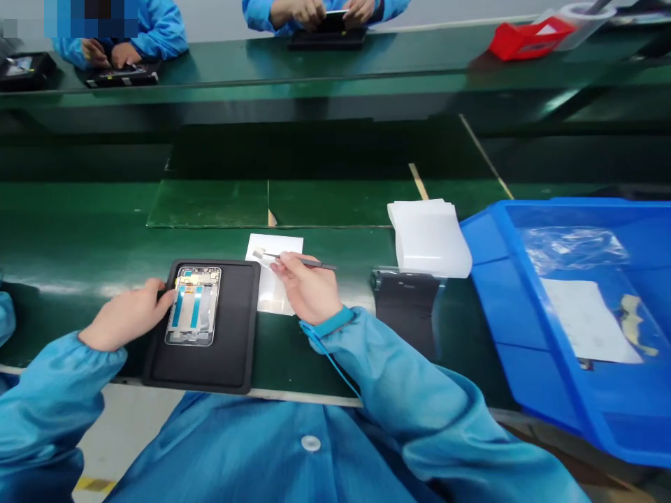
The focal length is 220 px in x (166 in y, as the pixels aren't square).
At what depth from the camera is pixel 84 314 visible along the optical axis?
0.910 ft

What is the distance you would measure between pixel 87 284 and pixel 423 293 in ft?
1.91

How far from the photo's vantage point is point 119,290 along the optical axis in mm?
293

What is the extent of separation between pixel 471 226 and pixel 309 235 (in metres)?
0.26

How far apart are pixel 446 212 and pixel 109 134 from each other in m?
1.56

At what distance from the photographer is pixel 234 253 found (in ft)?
1.21

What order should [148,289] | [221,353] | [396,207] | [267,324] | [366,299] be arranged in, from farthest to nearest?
[396,207] > [366,299] > [267,324] > [221,353] > [148,289]

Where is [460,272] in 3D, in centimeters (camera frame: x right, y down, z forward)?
(18.9, 4.3, 46.1)

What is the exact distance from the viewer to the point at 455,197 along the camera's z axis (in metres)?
0.53

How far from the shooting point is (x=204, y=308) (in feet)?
1.04

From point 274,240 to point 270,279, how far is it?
3.74 inches

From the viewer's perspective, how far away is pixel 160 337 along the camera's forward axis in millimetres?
284

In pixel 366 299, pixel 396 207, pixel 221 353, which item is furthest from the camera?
pixel 396 207

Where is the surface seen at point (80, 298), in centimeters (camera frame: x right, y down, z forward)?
(-44.9, 11.8, 27.6)

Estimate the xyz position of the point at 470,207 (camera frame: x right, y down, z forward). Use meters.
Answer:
(0.232, -0.107, 0.519)

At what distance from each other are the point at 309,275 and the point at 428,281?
0.20 m

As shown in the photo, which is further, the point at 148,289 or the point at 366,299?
the point at 366,299

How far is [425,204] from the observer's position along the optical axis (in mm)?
480

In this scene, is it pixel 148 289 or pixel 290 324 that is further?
pixel 290 324

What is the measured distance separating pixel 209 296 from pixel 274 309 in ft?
0.37

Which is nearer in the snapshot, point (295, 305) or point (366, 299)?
point (295, 305)

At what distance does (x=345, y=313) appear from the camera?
0.30 m

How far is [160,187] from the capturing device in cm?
38.6
